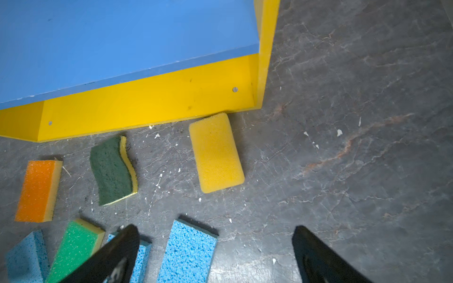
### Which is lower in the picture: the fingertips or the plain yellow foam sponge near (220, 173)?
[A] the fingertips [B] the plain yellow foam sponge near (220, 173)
[A] the fingertips

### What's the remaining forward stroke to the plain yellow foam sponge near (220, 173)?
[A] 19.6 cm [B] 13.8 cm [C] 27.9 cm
[B] 13.8 cm

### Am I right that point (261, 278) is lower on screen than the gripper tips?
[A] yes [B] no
[A] yes

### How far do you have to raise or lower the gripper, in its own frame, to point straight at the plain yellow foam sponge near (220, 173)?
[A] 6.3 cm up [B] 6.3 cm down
[B] 6.3 cm down

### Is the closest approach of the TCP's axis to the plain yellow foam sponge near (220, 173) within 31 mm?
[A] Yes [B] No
[B] No

